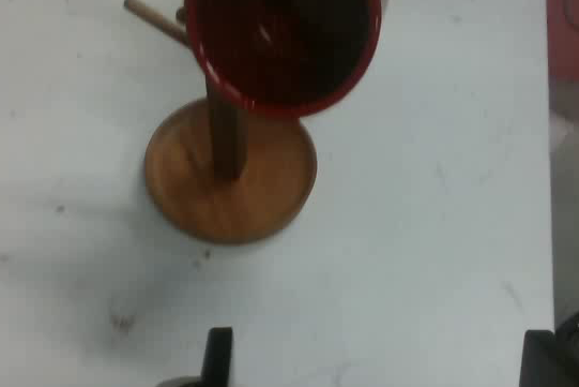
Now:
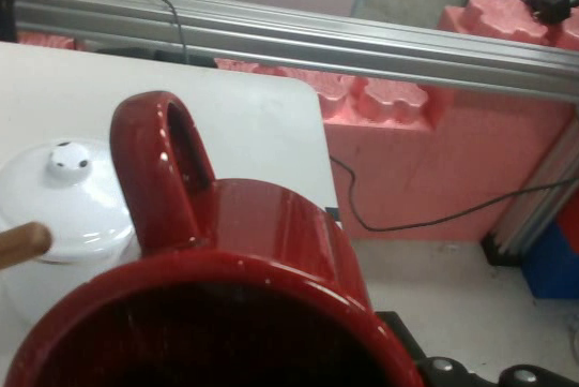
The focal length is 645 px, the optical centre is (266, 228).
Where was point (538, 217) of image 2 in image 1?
out of view
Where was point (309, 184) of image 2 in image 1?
out of view
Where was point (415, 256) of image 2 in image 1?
out of view
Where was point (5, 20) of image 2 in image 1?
out of view
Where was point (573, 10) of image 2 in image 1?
out of view
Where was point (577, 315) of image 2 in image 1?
out of view
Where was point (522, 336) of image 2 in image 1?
out of view
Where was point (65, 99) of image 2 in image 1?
out of view
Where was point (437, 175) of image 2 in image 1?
out of view
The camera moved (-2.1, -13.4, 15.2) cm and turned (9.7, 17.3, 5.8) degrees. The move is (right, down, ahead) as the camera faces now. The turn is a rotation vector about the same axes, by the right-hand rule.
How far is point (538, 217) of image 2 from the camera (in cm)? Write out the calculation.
In image 1: out of view, so can't triangulate
Depth ≈ 139.7 cm
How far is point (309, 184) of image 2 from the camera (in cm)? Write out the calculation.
In image 1: out of view, so can't triangulate
Depth ≈ 65.4 cm
